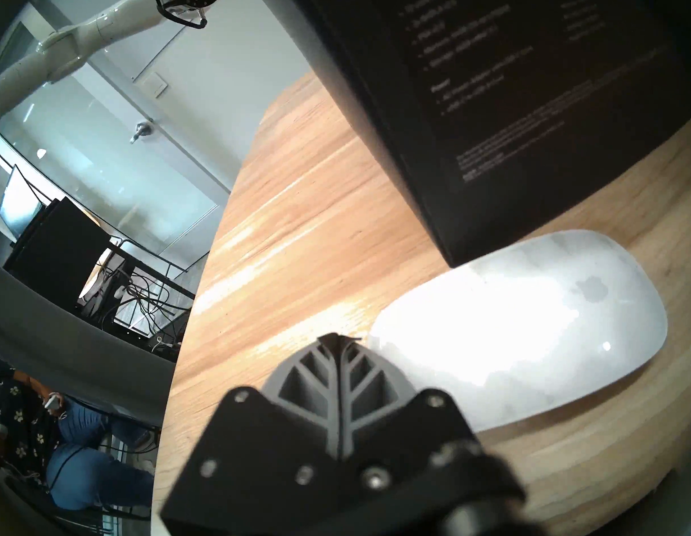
(1) Which one is farther, camera-wise: the spot at <495, 132> or the spot at <100, 107>?
Solution: The spot at <100, 107>.
(2) Which one is farther, camera-wise: the spot at <124, 324> or the spot at <490, 131>?
Solution: The spot at <124, 324>.
(3) Which one is farther, camera-wise: the spot at <385, 270> or the spot at <536, 116>?
Solution: The spot at <385, 270>.
(4) Looking at this photo, what's the depth of the spot at <507, 276>? Use metres. Round it.
Solution: 0.10 metres.
